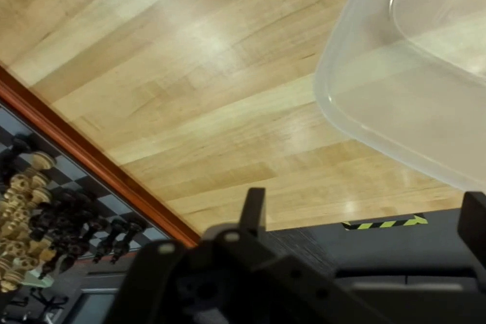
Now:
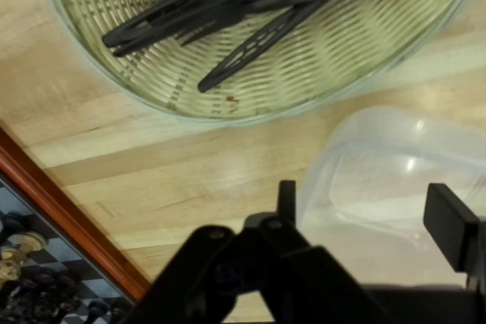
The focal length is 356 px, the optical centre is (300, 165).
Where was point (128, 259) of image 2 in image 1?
[129, 175]
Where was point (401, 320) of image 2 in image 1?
on the gripper
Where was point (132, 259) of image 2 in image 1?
[132, 175]
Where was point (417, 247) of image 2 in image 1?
[382, 125]
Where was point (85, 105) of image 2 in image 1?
[29, 11]
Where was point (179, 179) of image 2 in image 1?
[133, 78]
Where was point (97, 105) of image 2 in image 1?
[37, 7]
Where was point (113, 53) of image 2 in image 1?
out of view
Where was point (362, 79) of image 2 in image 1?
out of view
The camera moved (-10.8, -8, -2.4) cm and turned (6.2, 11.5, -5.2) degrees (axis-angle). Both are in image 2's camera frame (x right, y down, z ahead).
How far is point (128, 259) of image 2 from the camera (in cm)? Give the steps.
Match in image 1: (129, 175)
Lens distortion: small
Without the rotation = (129, 175) rotated by (-6.2, -11.5, 5.2) degrees = (26, 196)
Parallax in x = 26 - 128 = -102 px
Pixels from centre = 26 - 300 = -274 px
Depth = (focal length * move right - pixels from centre * move ahead) / parallax = (356 * (-10.8) - (-274) * (-2.4)) / (-102) = (-3844.8 - 657.6) / (-102) = -4502.4 / (-102) = 44.1 cm
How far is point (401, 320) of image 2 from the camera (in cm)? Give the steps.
Match in image 1: it moves with the camera, so can't triangulate
Depth: about 8.2 cm
